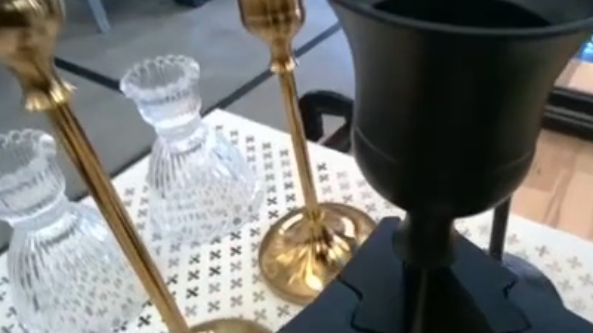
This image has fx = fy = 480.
**Question:** Depth of the spot at pixel column 142, row 52 from the viewer, in cm? Digits only.
**Answer:** 301.3

**Question:** What's the depth of the spot at pixel column 275, row 221 in this frame, in cm? Digits only.
**Answer:** 29.9

**Question:** What's the distance to the spot at pixel column 349, row 61 from the camera position, in cm? Digits only.
**Answer:** 255.4

**Question:** how far between the spot at pixel column 139, row 310 and the spot at pixel column 463, row 185
Use cm. Digits only.
**Answer:** 23.0

**Question:** Estimate how far from the lens the spot at pixel column 303, row 227 is. Use cm. Digits only.
**Answer:** 26.7

